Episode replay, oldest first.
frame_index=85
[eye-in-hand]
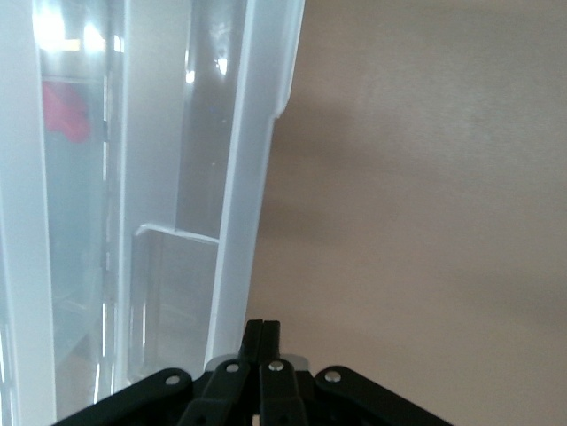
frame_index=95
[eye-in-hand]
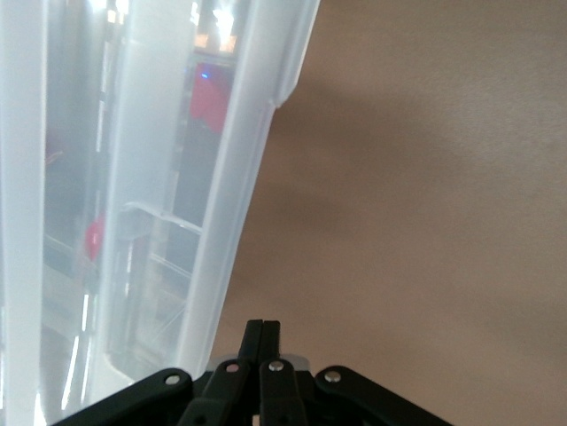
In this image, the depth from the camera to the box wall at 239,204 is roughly 8 inches.
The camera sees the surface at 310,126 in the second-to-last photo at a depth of 11 inches.
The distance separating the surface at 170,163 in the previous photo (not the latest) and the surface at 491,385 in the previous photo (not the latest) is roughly 14 inches.
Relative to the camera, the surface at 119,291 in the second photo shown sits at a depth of 11 inches.
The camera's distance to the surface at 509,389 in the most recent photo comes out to 11 inches.
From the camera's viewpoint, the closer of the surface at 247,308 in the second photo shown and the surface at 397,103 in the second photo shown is the surface at 397,103 in the second photo shown.
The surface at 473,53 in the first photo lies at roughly 10 inches from the camera.
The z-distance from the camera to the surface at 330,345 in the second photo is 13 inches.
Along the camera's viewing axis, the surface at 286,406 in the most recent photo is 4 inches out.
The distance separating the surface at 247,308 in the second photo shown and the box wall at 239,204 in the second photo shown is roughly 7 inches.
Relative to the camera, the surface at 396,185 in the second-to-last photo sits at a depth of 11 inches.
